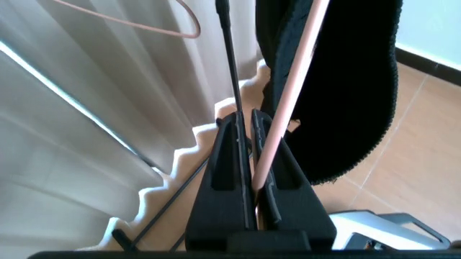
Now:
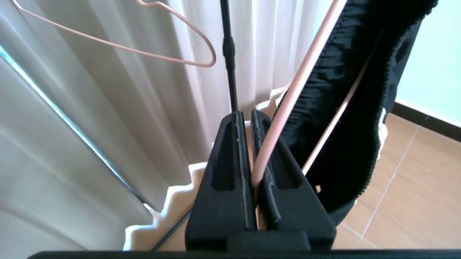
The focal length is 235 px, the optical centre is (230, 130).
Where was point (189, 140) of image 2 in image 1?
[190, 103]
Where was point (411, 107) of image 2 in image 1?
[418, 54]
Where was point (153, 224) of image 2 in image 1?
[163, 186]
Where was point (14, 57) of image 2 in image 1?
out of view
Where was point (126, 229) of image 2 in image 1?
[139, 192]
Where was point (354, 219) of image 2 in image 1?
[355, 171]
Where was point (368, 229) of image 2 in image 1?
[367, 180]
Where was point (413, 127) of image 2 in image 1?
[420, 77]
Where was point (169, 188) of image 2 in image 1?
[175, 151]
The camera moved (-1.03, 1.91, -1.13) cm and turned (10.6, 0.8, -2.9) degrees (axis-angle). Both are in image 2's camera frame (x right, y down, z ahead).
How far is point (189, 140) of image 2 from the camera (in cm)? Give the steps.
Match in image 1: (190, 103)
Lens distortion: small
With the camera's turn undone = (190, 103) rotated by (-10.6, -0.8, 2.9) degrees = (187, 145)
Parallax in y = 145 - 140 = 5 px, too small to triangulate
Estimated depth ≈ 108.2 cm
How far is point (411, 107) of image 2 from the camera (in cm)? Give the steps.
Match in image 1: (418, 54)
Lens distortion: small
With the camera's turn undone = (418, 54) rotated by (-10.6, -0.8, 2.9) degrees = (408, 109)
Parallax in x = 408 - 411 = -3 px, too small to triangulate
Estimated depth ≈ 140.9 cm
